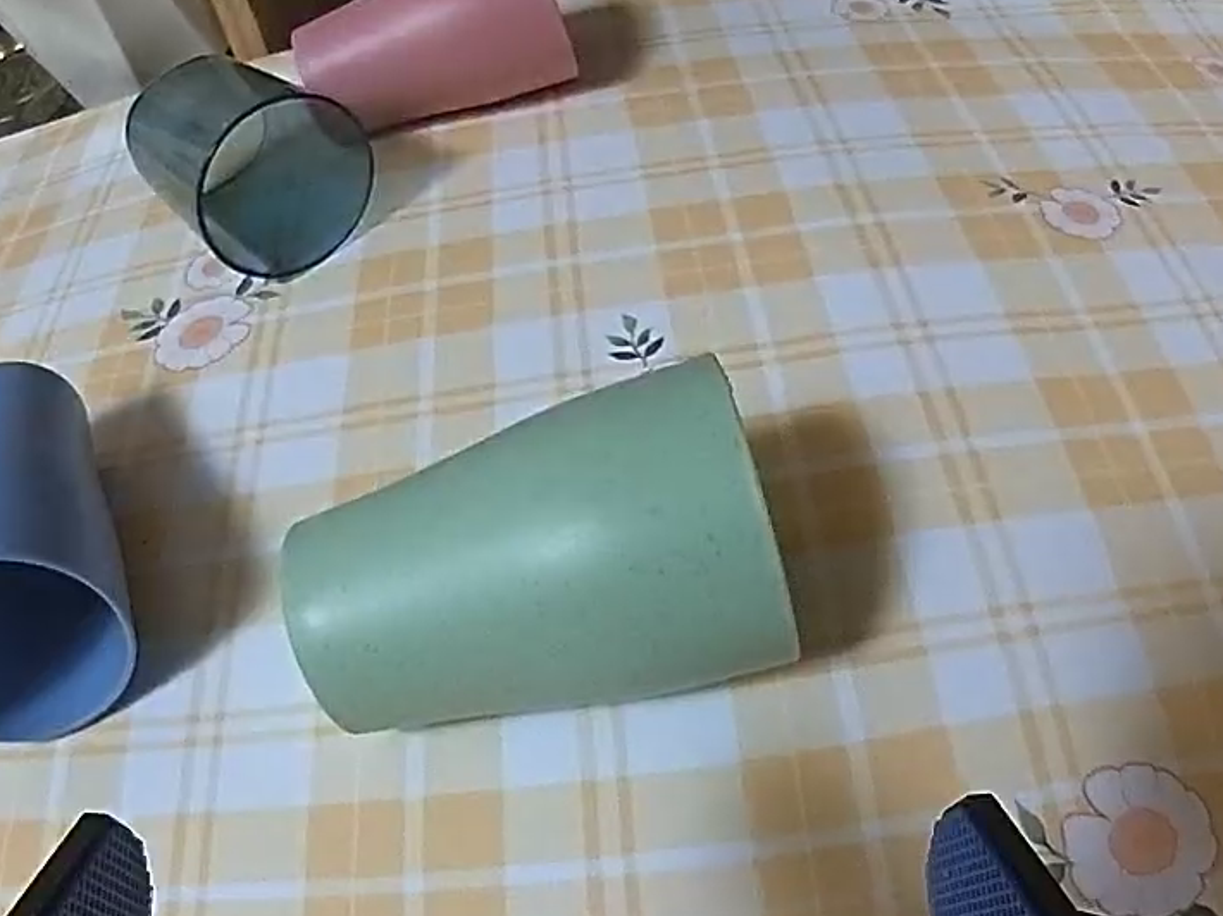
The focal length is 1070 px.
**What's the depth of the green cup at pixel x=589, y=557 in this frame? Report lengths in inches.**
approximately 8.4 in

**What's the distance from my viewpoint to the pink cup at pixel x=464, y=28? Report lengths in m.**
approximately 0.381 m

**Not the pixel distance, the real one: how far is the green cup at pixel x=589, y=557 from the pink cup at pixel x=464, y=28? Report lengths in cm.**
approximately 26.8 cm

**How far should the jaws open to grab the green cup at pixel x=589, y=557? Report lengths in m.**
approximately 0.061 m

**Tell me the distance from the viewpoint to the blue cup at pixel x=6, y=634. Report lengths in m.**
approximately 0.291 m

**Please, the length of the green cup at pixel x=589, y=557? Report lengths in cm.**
approximately 10.5 cm

